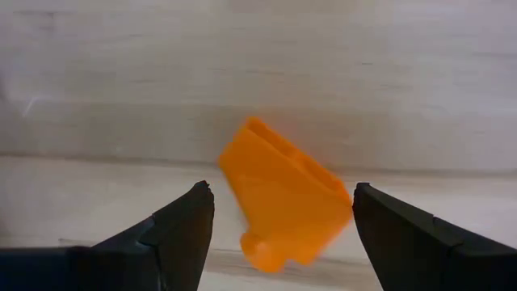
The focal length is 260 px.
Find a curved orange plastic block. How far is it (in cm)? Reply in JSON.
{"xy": [293, 198], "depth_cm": 11.1}
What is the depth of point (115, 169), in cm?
14.9
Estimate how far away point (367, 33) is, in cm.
12.0
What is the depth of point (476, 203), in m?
0.139
